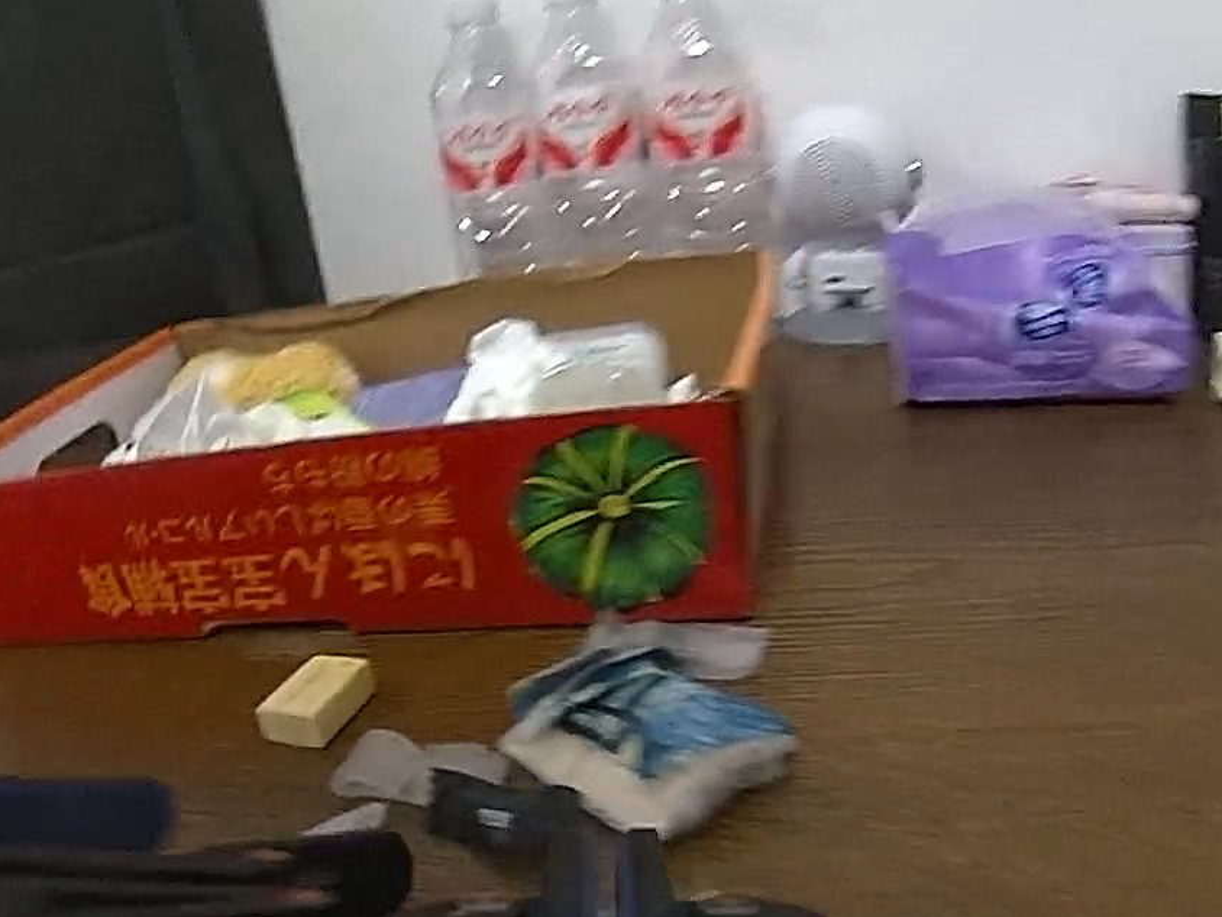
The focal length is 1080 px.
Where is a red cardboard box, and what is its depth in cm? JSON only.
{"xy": [339, 543], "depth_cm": 33.0}
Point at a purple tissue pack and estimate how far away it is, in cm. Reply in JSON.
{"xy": [1034, 312], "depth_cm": 42.8}
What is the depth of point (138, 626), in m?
0.364
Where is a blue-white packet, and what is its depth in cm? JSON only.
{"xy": [650, 732], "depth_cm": 25.1}
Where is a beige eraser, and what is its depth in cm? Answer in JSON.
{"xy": [313, 698], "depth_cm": 29.8}
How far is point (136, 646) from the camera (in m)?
0.368
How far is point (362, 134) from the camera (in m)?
0.641
